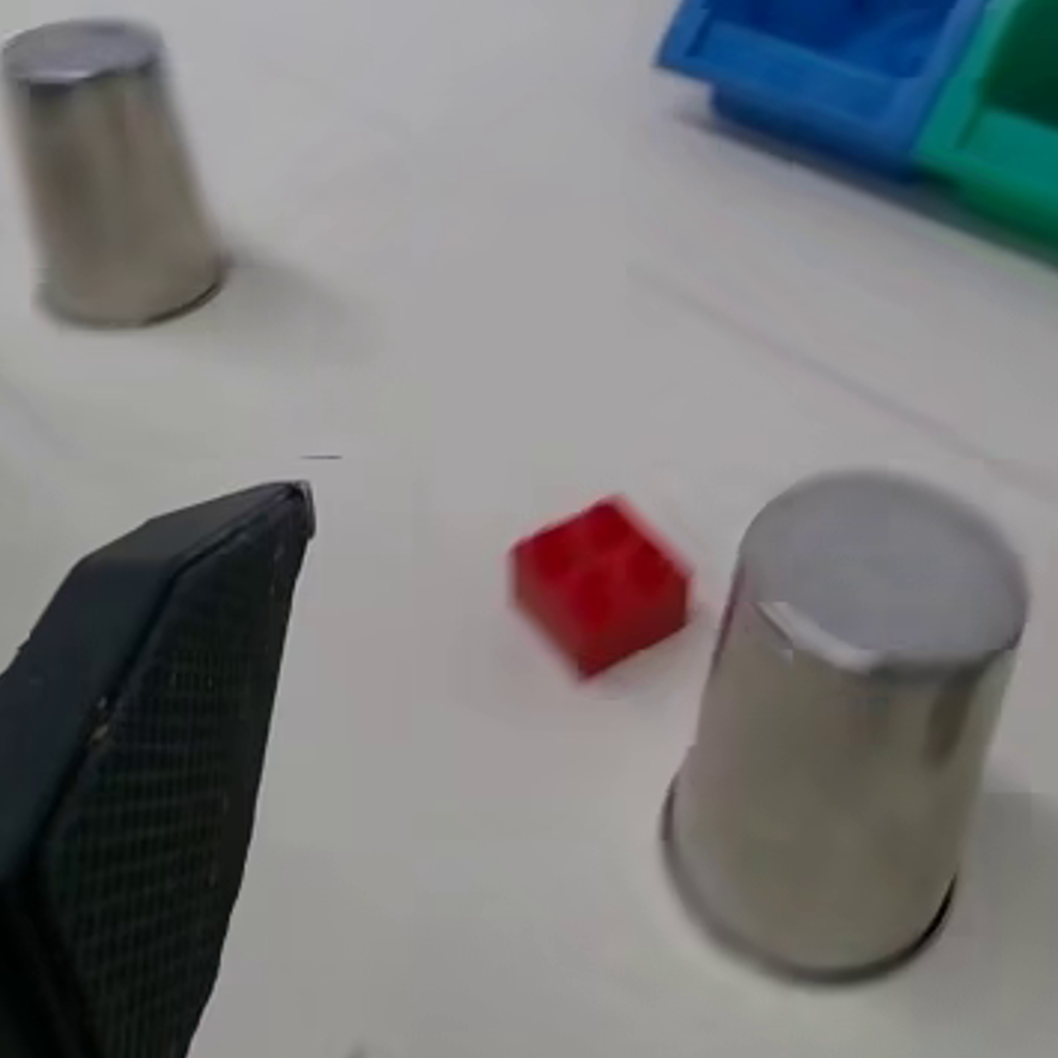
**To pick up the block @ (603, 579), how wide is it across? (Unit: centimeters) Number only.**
3.6

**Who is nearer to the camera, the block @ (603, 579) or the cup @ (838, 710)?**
cup

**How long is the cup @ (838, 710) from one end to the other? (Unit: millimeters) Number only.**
95

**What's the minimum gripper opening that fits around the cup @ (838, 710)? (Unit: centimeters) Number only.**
4.9

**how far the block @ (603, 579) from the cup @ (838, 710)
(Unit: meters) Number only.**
0.091

